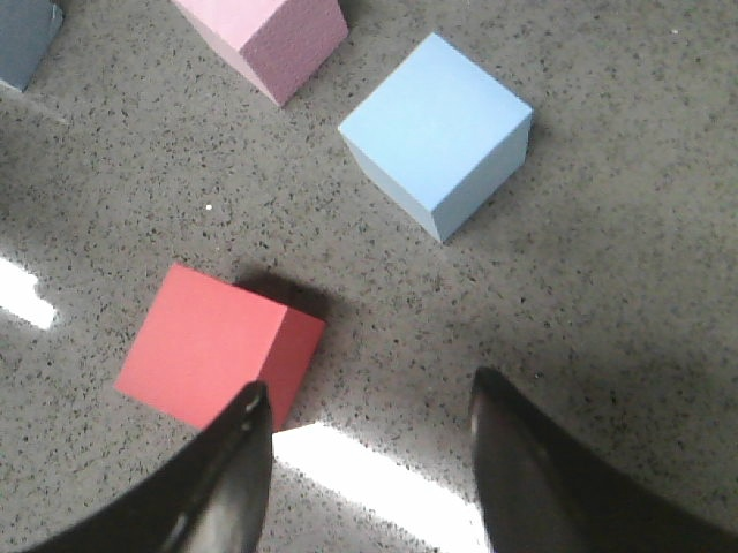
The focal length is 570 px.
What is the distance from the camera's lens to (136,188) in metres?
0.340

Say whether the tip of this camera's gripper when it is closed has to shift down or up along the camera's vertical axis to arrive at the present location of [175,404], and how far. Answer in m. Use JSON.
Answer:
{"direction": "down", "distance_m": 0.028}

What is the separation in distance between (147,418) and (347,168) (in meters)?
0.174

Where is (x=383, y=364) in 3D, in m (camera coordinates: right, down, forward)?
(0.009, 0.051, 0.288)

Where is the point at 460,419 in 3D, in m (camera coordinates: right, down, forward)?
(0.046, 0.076, 0.275)

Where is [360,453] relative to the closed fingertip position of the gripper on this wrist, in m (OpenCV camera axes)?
(-0.006, 0.062, 0.165)

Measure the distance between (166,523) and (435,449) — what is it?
223mm

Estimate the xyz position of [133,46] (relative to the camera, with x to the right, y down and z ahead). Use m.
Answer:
(-0.147, -0.137, 0.363)

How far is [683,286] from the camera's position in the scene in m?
0.267

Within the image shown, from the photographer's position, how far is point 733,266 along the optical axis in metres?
0.265

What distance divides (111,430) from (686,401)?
0.948 feet

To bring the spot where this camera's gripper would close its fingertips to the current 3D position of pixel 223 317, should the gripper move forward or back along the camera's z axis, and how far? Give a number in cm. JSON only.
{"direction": "forward", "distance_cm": 13.0}

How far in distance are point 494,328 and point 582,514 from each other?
21.8cm

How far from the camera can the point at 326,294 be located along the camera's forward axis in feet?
0.989

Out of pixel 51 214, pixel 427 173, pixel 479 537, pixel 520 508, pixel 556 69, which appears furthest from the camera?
pixel 51 214

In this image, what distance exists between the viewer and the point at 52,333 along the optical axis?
0.331m

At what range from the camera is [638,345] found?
0.266 meters

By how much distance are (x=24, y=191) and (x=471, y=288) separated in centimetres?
28.0

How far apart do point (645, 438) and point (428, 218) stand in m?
0.139

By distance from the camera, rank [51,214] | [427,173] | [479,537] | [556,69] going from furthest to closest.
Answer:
[51,214]
[556,69]
[479,537]
[427,173]

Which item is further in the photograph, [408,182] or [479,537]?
[479,537]

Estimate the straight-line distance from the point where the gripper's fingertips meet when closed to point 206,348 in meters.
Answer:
0.147

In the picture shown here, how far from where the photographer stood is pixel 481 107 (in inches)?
9.45

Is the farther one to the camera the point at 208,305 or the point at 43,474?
the point at 43,474

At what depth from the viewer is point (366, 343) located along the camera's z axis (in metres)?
0.292

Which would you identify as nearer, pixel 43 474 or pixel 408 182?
pixel 408 182

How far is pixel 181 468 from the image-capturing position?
8.2 cm
